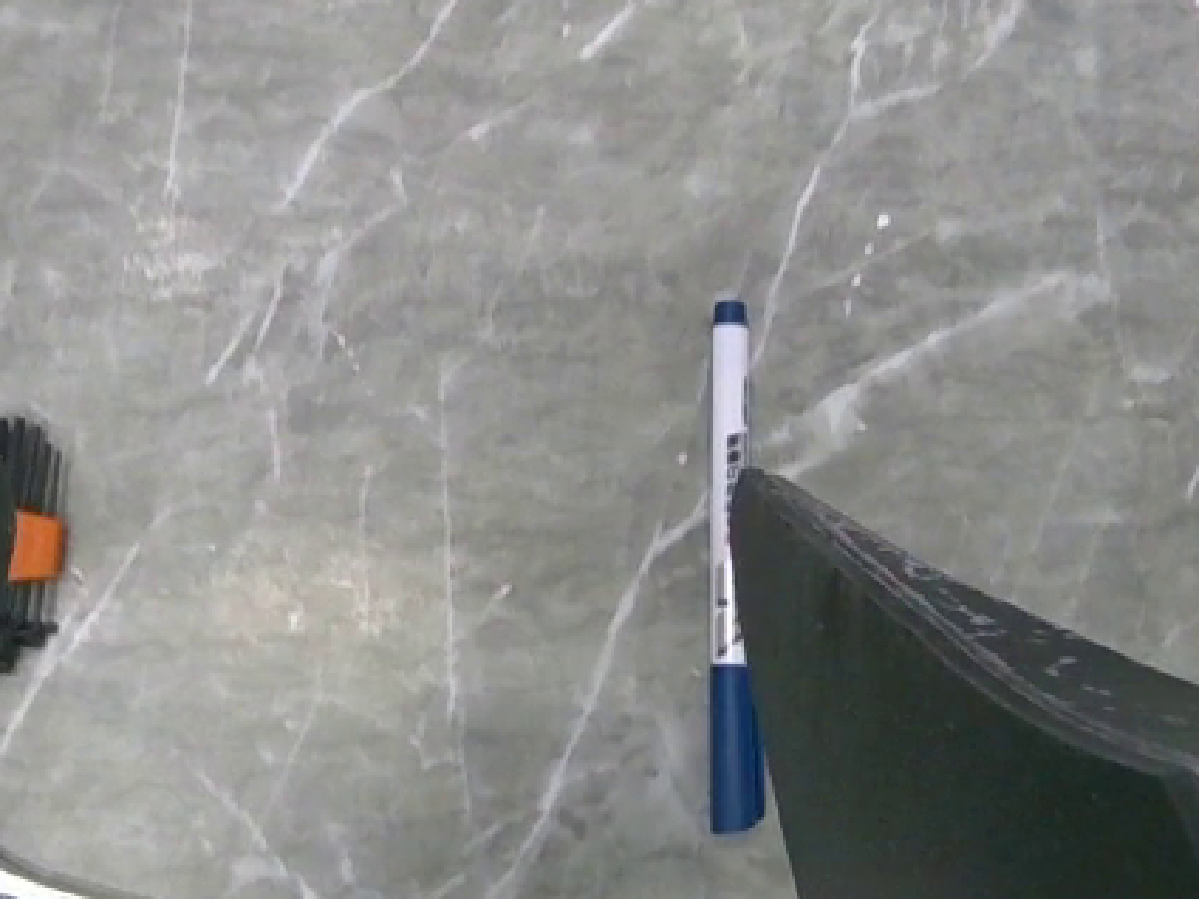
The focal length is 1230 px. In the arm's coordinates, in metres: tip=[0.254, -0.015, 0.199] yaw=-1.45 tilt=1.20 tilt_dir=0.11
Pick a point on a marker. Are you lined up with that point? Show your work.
Marker: at (728, 425)
Going straight down, the gripper lands at: (380, 628)
Offset right in the picture ≈ 0.095 m
Offset up in the picture ≈ 0.056 m
Picture right, in the arm's axes = (cos(yaw), sin(yaw)) = (cos(-1.45), sin(-1.45)) = (0.121, -0.993)
Picture up, in the arm's axes = (-sin(yaw), cos(yaw)) = (0.993, 0.121)
Move = offset right × picture right + offset up × picture up = 0.095 × (0.121, -0.993) + 0.056 × (0.993, 0.121) = (0.067, -0.088) m
Goal = tip + move = (0.254, -0.015) + (0.067, -0.088) = (0.321, -0.103) m
Length of the move = √(0.067² + (-0.088)²) = 0.111 m
Lined up (within 0.02 m)? 0.111 ≥ 0.02, so no
